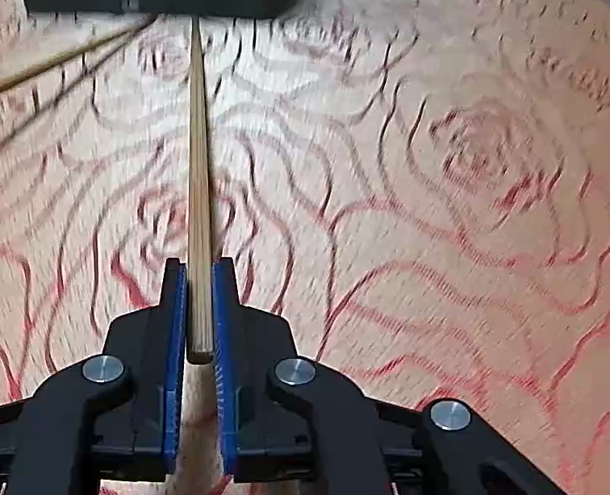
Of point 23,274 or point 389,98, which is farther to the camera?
point 389,98

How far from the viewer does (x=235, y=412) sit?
0.248 ft

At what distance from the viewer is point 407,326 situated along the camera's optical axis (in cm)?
16.3

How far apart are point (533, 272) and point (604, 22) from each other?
0.31 metres

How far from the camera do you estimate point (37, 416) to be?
2.47 inches

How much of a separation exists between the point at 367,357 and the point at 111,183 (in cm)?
12.7

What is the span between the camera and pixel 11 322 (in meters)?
0.15

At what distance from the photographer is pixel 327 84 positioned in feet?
0.83

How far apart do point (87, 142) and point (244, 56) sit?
0.11m

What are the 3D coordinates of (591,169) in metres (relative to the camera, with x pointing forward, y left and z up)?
(0.218, -0.146, 0.031)

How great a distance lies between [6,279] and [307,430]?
0.14m

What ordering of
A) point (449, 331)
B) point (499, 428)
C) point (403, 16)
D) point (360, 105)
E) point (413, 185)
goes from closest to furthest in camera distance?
point (499, 428), point (449, 331), point (413, 185), point (360, 105), point (403, 16)

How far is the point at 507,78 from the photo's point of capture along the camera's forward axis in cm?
26.8

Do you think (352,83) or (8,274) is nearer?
(8,274)

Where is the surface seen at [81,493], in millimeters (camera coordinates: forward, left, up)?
(54, 26, -34)

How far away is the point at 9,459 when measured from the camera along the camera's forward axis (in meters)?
0.06

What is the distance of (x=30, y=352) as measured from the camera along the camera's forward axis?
0.473 feet

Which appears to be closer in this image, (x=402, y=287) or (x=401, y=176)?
(x=402, y=287)

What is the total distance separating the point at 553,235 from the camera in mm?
190

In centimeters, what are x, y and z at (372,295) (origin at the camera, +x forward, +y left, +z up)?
(17.1, -2.3, -1.7)

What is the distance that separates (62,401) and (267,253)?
0.385ft

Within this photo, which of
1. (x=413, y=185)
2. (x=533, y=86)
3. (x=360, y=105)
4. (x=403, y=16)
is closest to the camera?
(x=413, y=185)

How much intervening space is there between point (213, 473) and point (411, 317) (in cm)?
8.0
